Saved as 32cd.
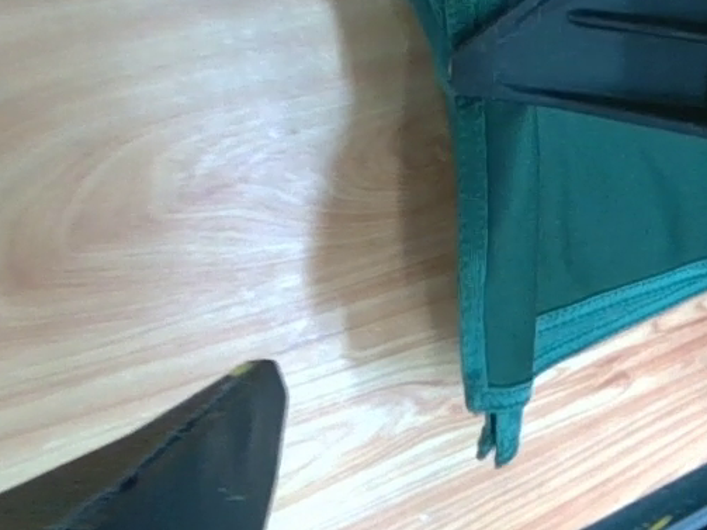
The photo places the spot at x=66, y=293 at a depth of 26.5 cm.
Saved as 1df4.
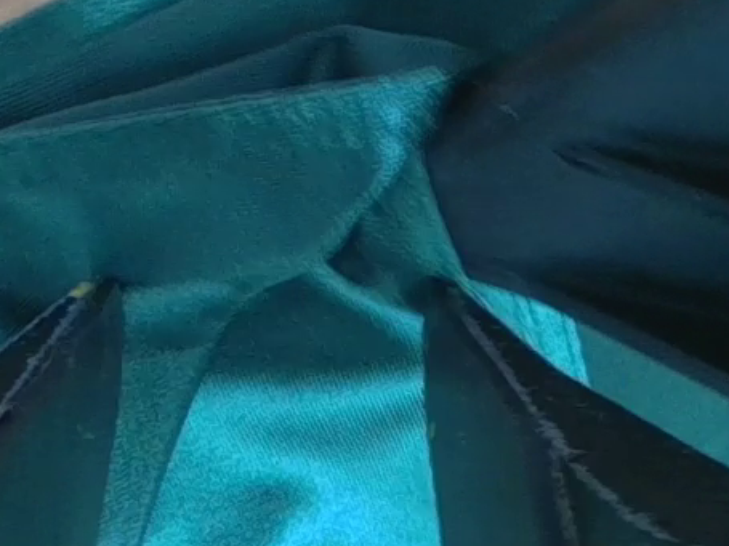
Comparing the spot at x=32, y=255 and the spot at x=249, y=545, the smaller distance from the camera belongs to the spot at x=32, y=255.
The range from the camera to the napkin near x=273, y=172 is 13.8 cm.
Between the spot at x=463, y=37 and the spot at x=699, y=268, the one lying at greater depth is the spot at x=463, y=37.
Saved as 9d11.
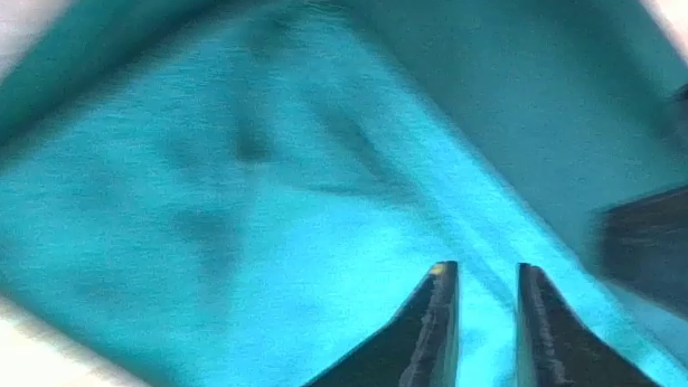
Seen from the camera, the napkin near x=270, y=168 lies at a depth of 18.2 cm.
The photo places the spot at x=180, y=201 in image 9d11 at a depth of 17.8 cm.
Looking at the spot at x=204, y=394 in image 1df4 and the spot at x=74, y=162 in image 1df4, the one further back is the spot at x=204, y=394 in image 1df4.
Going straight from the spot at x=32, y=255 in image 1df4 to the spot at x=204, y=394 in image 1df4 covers 3.4 cm.
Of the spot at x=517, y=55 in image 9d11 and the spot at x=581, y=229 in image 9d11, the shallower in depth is the spot at x=517, y=55 in image 9d11.
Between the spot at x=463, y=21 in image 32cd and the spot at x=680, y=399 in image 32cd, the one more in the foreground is the spot at x=463, y=21 in image 32cd.
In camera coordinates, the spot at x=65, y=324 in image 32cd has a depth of 26.7 cm.
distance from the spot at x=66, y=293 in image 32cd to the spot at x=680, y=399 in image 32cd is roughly 24.4 cm
